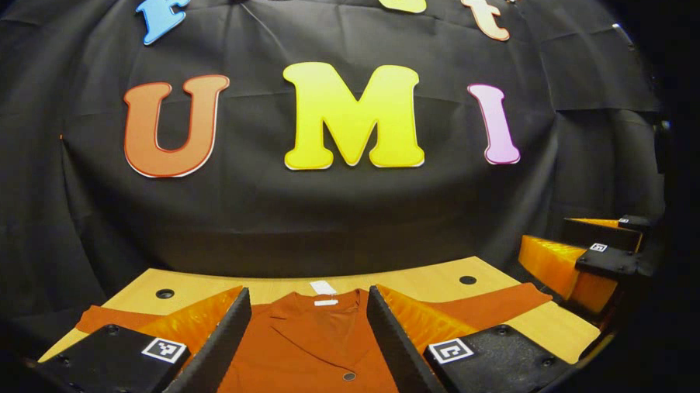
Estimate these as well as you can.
Input: The spot at column 145, row 57 — depth in meters? Reply in plain English.
Output: The camera is 0.360 m from the spot at column 145, row 57.
Input: Which is the more faraway one, the spot at column 349, row 15 or the spot at column 310, row 366? Reply in plain English.
Output: That would be the spot at column 349, row 15.
Input: how far is it the spot at column 401, row 23 to the wooden bench seen at column 425, row 284
(Unit: meters) Reply in plain English.
Output: roughly 0.776 m
